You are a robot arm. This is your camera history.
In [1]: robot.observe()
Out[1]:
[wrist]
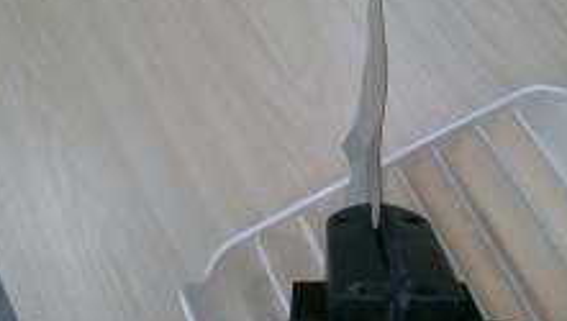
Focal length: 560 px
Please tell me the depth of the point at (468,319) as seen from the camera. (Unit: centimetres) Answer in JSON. {"answer_cm": 7.6}
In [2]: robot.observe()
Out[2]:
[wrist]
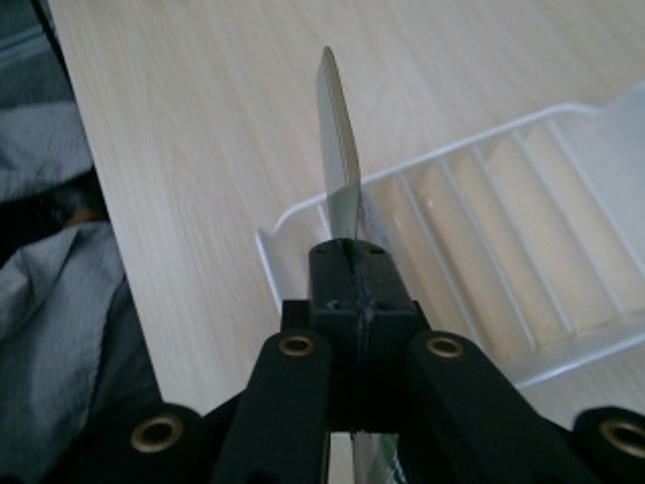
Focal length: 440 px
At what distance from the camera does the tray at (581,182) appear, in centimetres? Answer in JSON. {"answer_cm": 31.1}
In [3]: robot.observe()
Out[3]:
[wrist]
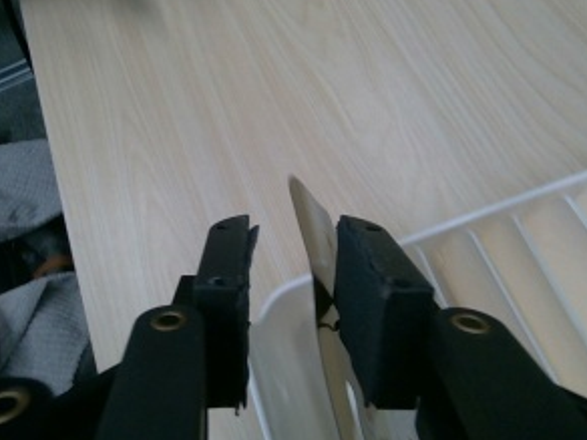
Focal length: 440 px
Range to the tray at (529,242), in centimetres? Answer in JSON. {"answer_cm": 27.1}
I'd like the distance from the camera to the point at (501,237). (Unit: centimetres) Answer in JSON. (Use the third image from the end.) {"answer_cm": 32.1}
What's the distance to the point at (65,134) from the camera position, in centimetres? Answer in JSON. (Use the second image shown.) {"answer_cm": 48.3}
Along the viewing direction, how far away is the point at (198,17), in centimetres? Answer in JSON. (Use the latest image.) {"answer_cm": 38.1}
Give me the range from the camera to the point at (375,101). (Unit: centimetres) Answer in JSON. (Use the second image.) {"answer_cm": 36.4}
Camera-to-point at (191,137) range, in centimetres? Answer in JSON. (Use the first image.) {"answer_cm": 37.7}
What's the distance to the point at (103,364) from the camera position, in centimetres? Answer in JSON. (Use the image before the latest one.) {"answer_cm": 41.4}
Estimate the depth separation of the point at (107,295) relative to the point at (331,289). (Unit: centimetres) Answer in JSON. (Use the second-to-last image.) {"answer_cm": 32.6}
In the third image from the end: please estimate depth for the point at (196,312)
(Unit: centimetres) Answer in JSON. {"answer_cm": 25.1}
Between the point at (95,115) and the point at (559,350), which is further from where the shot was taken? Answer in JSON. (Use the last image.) {"answer": "point at (95,115)"}
